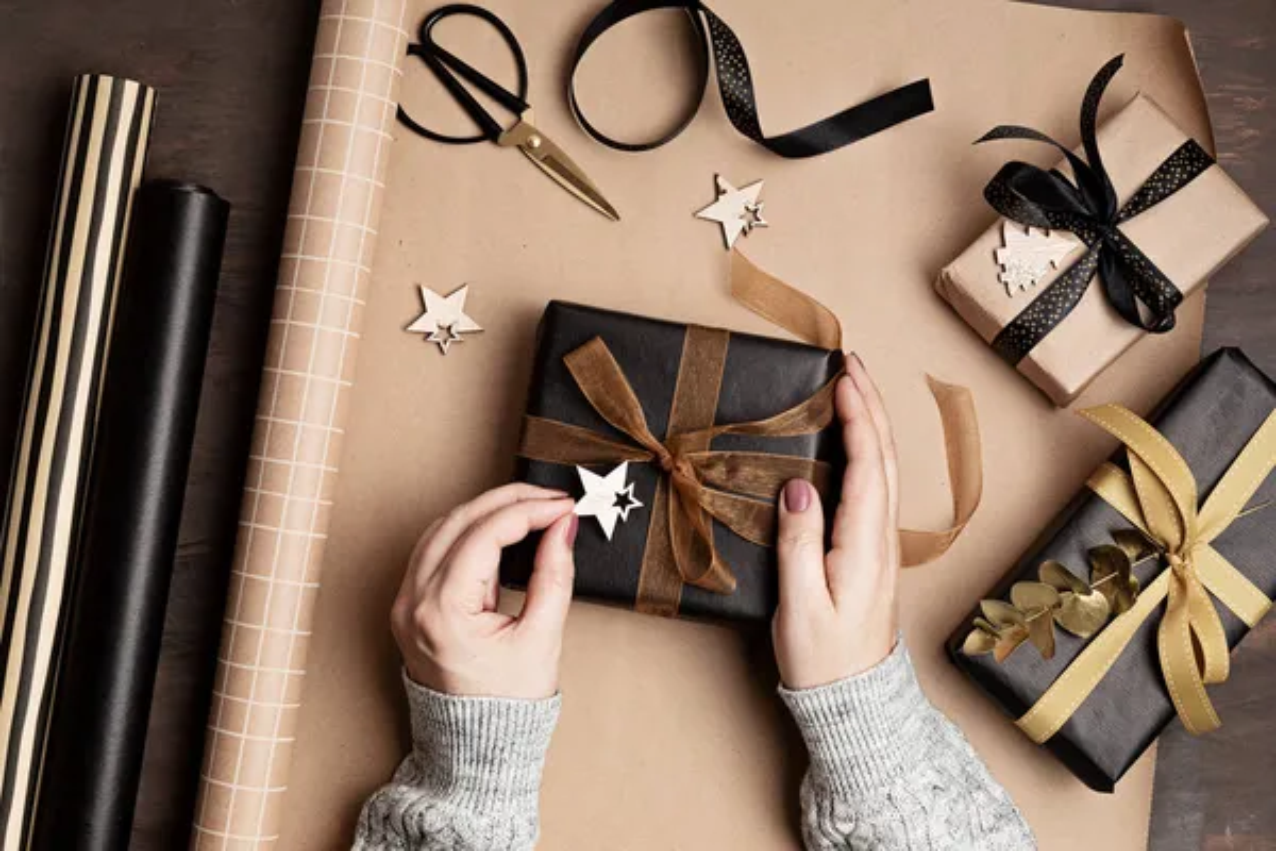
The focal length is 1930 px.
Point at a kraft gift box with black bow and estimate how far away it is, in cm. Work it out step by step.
Location: (1115, 237)
Endpoints: (992, 343), (1200, 147)
Size in pixels = √((1200 - 992)² + (343 - 147)²) = 286 px
Actual size ≈ 16.1 cm
Depth = focal length · actual size / size in pixels = 1930 · 16.1 / 286 = 108.6 cm
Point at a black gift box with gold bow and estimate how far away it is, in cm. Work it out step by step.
Location: (681, 469)
Endpoints: (562, 303), (775, 605)
Size in pixels = √((775 - 562)² + (605 - 303)²) = 370 px
Actual size ≈ 20.3 cm
Depth = focal length · actual size / size in pixels = 1930 · 20.3 / 370 = 105.9 cm
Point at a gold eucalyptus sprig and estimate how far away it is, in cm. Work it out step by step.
Location: (1062, 601)
Endpoints: (962, 652), (1157, 552)
Size in pixels = √((1157 - 962)² + (652 - 552)²) = 219 px
Actual size ≈ 12.2 cm
Depth = focal length · actual size / size in pixels = 1930 · 12.2 / 219 = 107.5 cm
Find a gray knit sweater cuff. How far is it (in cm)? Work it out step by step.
Location: (864, 726)
Endpoints: (811, 771), (917, 683)
Size in pixels = √((917 - 811)² + (771 - 683)²) = 138 px
Actual size ≈ 7.5 cm
Depth = focal length · actual size / size in pixels = 1930 · 7.5 / 138 = 104.9 cm
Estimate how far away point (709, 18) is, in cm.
109.0
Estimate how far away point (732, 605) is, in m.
1.061
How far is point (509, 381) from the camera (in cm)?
111.0
